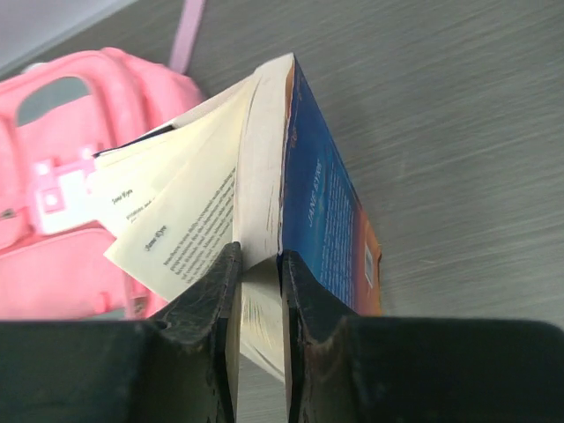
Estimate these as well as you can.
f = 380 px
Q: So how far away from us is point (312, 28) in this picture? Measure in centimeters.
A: about 41.3 centimeters
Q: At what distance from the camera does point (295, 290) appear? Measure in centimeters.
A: about 9.7 centimeters
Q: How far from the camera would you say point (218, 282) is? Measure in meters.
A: about 0.102 meters
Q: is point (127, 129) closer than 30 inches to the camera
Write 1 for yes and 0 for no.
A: 1
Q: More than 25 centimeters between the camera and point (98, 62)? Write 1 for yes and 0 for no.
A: 1
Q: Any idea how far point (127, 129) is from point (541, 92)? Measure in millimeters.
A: about 391 millimeters
